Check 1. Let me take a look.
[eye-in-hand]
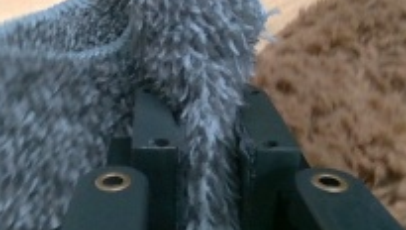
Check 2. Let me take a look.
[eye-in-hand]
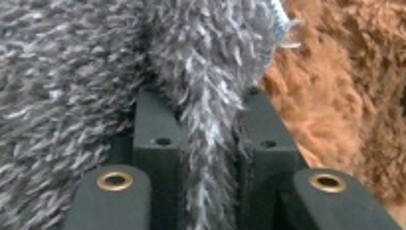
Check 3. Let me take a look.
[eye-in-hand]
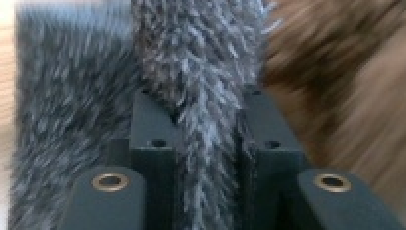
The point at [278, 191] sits 3.3 inches from the camera.
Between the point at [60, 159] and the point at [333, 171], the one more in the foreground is the point at [333, 171].
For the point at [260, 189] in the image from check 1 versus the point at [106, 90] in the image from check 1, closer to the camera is the point at [260, 189] in the image from check 1.
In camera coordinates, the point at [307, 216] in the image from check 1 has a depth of 2.7 inches.
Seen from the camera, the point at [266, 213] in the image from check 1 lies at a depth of 3.3 inches.
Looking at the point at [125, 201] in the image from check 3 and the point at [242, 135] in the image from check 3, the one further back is the point at [242, 135] in the image from check 3.
